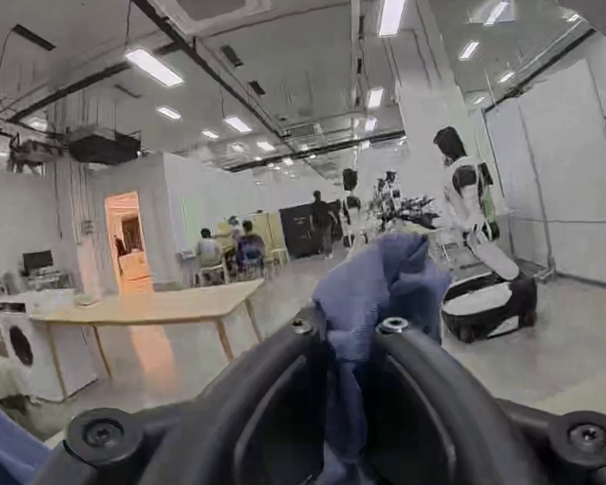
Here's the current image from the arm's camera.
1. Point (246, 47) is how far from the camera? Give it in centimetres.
About 636.1 cm
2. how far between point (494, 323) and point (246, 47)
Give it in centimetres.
About 711.9 cm
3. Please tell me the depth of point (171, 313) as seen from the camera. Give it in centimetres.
About 181.4 cm
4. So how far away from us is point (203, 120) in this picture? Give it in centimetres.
About 844.8 cm
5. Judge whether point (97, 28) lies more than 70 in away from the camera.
Yep
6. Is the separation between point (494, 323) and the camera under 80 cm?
Nope
